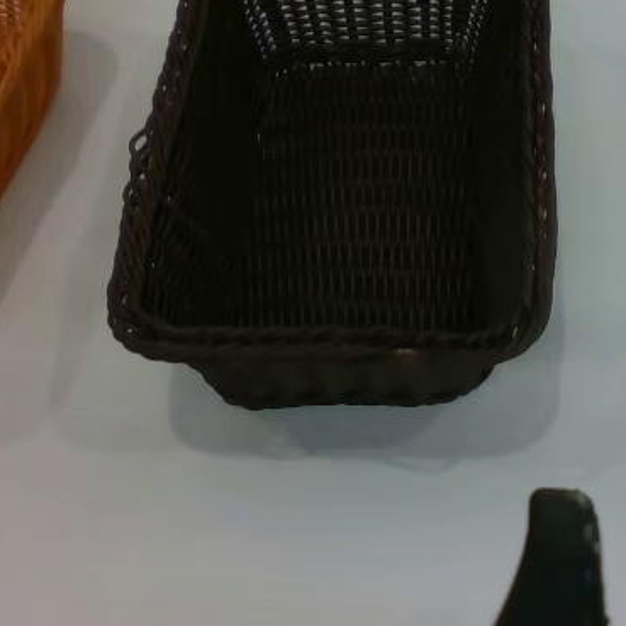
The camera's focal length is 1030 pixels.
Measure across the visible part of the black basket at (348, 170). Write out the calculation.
True size ≈ 19.8 cm
Edge pixels: (145, 125), (555, 191)
Size in the image = √((555 − 145)² + (191 − 125)²) = 415 px
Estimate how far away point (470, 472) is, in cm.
50.3
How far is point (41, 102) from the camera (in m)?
0.614
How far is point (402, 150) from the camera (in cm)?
60.7
